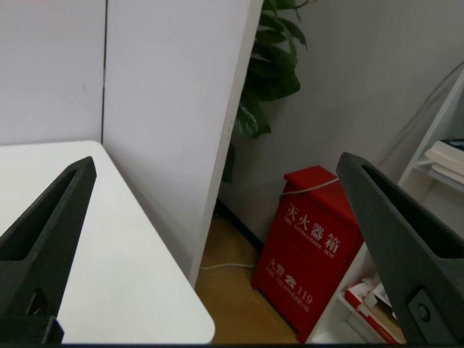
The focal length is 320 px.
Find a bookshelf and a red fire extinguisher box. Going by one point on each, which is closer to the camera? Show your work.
Bookshelf: at (442, 123), depth ≈ 73.8 cm
Red fire extinguisher box: at (311, 241), depth ≈ 108.4 cm
Depths: 73.8 < 108.4
Answer: bookshelf
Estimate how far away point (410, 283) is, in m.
0.083
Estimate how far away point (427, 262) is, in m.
0.077
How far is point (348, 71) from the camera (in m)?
1.059
